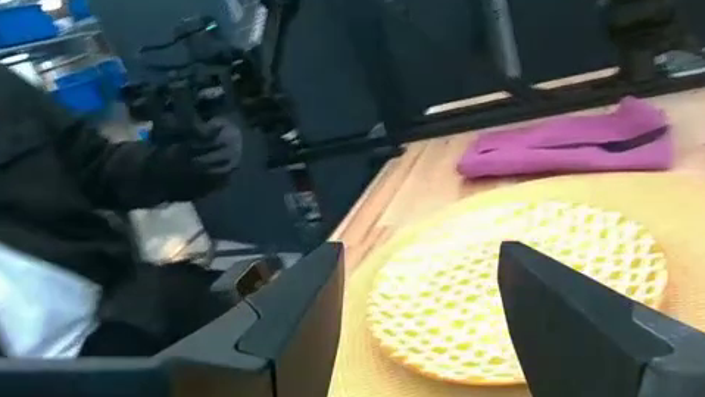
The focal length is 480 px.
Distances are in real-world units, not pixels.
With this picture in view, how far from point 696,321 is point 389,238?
0.287 m

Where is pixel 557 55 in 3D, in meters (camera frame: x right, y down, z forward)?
(0.593, -0.415, 1.336)

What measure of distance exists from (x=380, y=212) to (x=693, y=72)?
442 millimetres

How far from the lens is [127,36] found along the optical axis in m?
1.988

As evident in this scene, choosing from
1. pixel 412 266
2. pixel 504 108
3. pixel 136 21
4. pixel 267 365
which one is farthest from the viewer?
pixel 136 21

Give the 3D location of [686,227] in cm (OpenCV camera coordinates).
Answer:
(25.7, 2.2, 35.5)

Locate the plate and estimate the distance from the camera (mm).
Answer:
(468, 294), 370 mm

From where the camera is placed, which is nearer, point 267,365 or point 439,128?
point 267,365

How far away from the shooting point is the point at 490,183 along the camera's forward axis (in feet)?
1.788

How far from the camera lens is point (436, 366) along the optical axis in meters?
0.302

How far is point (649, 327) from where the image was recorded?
0.064 meters

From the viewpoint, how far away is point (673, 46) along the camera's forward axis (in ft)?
2.065

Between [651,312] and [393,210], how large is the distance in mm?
497

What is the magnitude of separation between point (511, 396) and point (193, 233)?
2.688 m

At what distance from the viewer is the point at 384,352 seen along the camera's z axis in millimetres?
351

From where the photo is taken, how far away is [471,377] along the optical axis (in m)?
0.281

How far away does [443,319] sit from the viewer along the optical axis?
353 millimetres

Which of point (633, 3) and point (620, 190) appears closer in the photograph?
point (620, 190)
